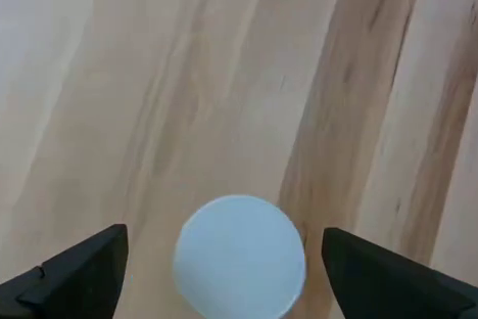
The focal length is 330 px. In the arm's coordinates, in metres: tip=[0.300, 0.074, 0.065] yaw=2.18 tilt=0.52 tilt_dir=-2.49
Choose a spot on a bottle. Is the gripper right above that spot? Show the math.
Bottle: at (240, 262)
Going straight down, the gripper lands at: (230, 244)
Gap right in the picture: about 0.003 m
Gap up in the picture: about -0.006 m
Picture right, in the arm's axes = (cos(yaw), sin(yaw)) = (cos(2.18), sin(2.18)) = (-0.572, 0.820)
Picture up, in the arm's axes = (-sin(yaw), cos(yaw)) = (-0.820, -0.572)
Move = gap right * picture right + gap up * picture up = 0.003 * (-0.572, 0.820) + (-0.006) * (-0.820, -0.572) = (0.003, 0.006) m
Target = tip + move = (0.300, 0.074) + (0.003, 0.006) = (0.303, 0.080) m
Length of the move = sqrt(0.003^2 + 0.006^2) = 0.007 m
Lined up (within 0.02 m)? 0.007 < 0.02, so yes
